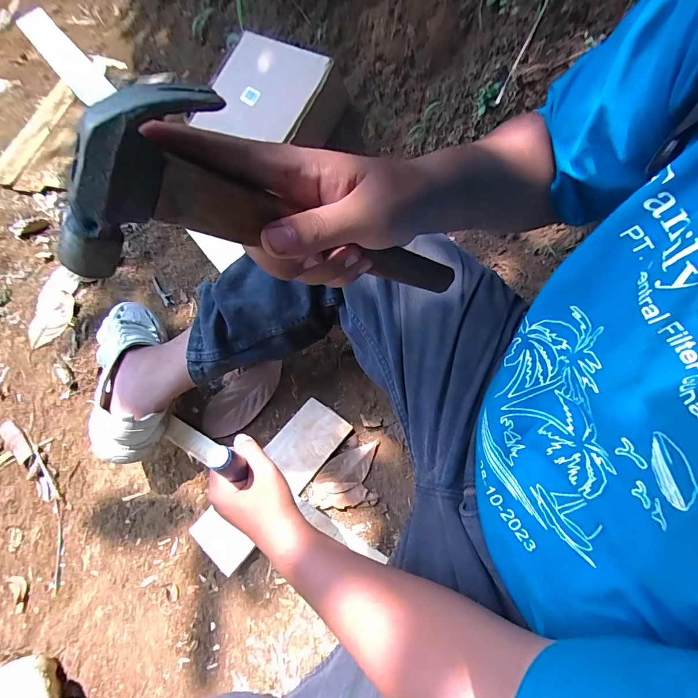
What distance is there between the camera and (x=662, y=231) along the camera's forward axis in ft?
0.679

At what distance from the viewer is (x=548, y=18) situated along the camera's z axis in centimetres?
54.3

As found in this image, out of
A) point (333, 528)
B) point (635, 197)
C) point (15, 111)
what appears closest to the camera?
point (635, 197)

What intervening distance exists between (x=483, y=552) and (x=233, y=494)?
0.772ft

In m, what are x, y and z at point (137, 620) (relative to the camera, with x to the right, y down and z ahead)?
(-0.303, 0.390, 0.536)

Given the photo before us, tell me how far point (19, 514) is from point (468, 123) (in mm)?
1022

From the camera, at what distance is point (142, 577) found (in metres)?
0.557

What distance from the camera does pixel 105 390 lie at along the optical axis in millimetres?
558

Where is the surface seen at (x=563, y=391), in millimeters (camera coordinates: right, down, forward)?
(152, 30, 265)

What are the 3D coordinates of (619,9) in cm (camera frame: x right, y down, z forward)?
(36.7, -46.1, 50.7)

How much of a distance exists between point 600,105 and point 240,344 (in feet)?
1.411

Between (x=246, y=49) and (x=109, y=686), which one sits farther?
(x=246, y=49)

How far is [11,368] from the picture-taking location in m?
0.709

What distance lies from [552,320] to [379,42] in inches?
29.78

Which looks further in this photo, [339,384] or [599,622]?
[339,384]

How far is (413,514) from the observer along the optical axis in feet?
1.351

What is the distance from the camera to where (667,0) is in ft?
0.704

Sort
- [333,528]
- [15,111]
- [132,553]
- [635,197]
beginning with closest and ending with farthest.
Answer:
1. [635,197]
2. [333,528]
3. [132,553]
4. [15,111]

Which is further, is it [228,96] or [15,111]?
[15,111]

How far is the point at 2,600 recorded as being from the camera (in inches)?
23.66

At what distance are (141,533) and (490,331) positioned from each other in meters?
0.592

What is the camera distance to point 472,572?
333 mm

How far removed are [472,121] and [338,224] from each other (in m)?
0.605
